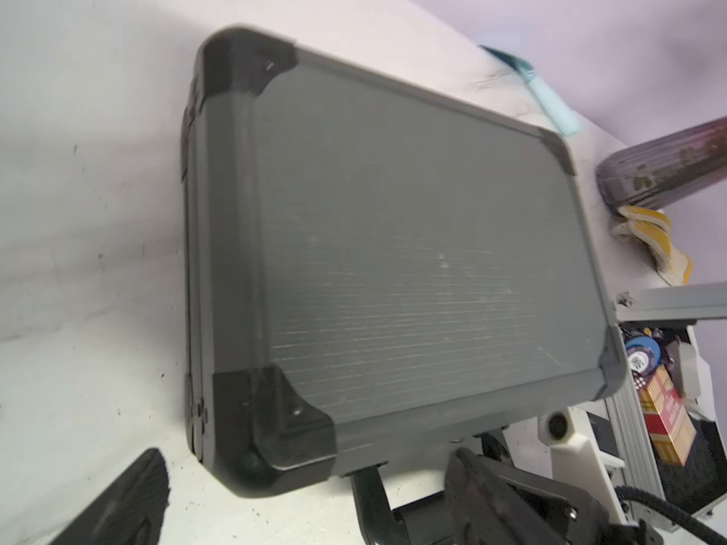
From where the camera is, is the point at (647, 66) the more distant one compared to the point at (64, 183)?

yes

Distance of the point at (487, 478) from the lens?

3.2 inches

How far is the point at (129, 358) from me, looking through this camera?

7.4 inches

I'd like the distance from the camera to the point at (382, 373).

6.6 inches

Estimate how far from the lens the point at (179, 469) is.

7.5 inches

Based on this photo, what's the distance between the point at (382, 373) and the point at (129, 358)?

5.9 inches

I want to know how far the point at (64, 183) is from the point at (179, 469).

7.0 inches

